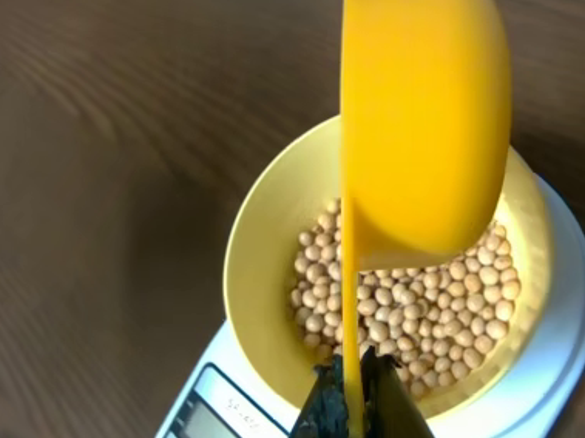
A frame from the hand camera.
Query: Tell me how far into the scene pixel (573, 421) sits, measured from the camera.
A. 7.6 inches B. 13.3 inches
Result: A
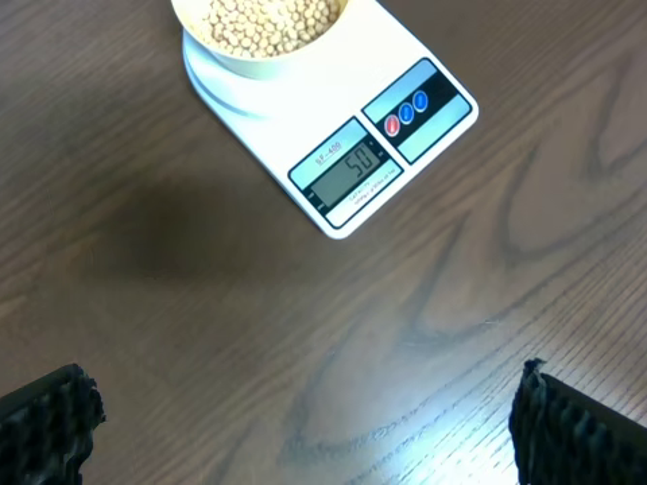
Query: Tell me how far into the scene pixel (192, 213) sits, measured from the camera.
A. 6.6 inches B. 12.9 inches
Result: B
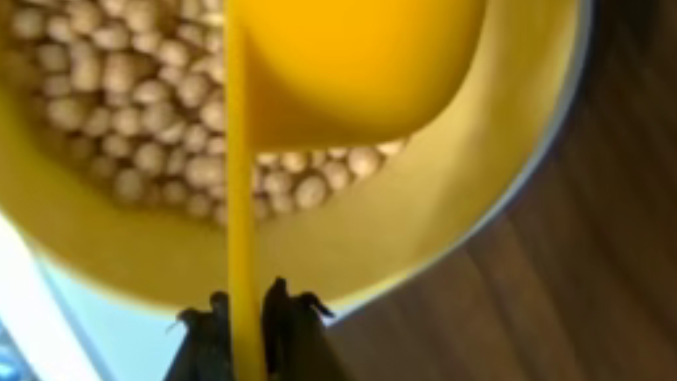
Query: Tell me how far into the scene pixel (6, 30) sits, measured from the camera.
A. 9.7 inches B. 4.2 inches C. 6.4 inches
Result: C
